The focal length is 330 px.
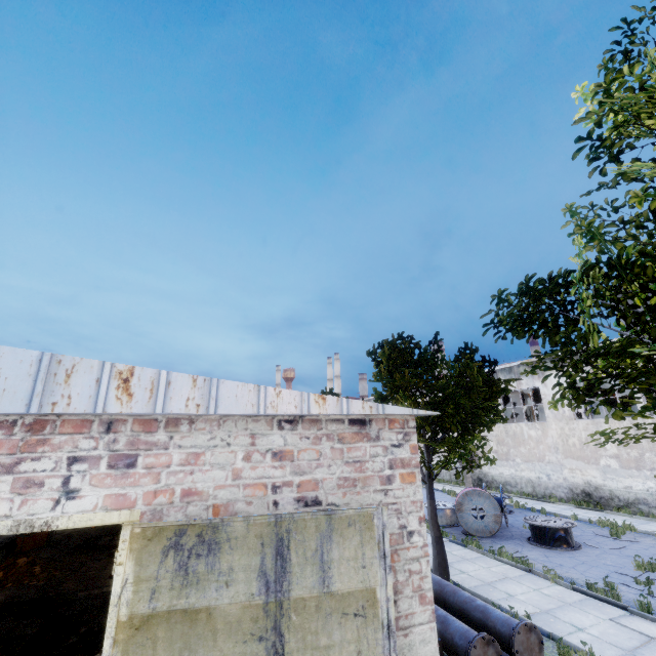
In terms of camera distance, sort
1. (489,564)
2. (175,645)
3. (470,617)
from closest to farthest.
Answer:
(175,645) → (470,617) → (489,564)

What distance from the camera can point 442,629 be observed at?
6.30 meters

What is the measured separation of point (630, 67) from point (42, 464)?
1043cm

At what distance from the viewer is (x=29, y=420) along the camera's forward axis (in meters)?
3.21

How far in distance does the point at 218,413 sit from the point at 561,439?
27.2 metres

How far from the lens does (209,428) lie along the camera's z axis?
3779 mm

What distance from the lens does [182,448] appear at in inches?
143

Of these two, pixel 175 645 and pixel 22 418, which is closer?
pixel 175 645

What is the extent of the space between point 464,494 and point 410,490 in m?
14.5

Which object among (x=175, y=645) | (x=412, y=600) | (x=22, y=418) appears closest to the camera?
(x=175, y=645)

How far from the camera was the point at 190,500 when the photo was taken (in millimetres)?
3502

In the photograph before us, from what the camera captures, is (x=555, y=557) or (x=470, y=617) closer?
(x=470, y=617)

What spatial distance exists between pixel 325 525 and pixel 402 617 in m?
1.67

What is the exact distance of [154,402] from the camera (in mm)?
3438

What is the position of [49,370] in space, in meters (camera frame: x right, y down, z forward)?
(-2.71, 0.41, 3.19)

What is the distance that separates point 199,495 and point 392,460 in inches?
96.7

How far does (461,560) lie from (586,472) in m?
14.5

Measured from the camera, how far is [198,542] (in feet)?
10.7

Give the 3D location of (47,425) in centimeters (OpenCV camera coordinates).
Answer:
(-278, 97, 325)

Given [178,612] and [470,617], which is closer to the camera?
[178,612]

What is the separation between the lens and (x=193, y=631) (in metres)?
3.05

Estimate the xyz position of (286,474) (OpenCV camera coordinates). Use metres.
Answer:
(-0.50, 1.75, 3.94)

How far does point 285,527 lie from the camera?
3461mm
